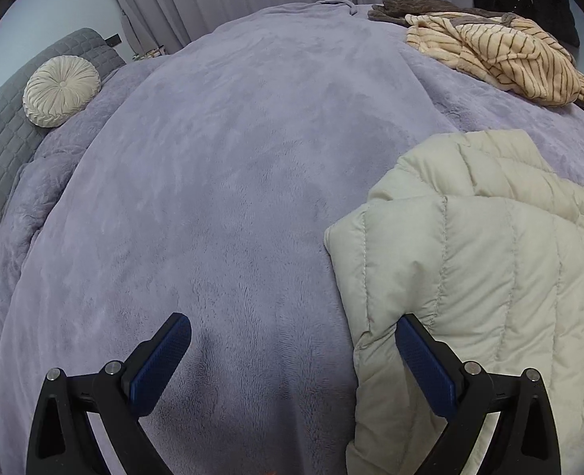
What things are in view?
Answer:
Grey-purple covering, pale cream fabric item, round cushion, striped cloth, black gripper fingers
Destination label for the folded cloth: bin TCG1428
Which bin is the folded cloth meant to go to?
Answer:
The folded cloth should go to bin TCG1428.
Is the spot @ (470, 290) farther from the camera than the surface at (464, 156), or is it the other way around?
Answer:
The surface at (464, 156).
Quick one: the surface at (269, 177) nearer the lens than the surface at (277, 91)?
Answer:
Yep.
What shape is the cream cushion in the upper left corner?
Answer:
The cushion is round.
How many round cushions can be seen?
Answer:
There is one round cushion.
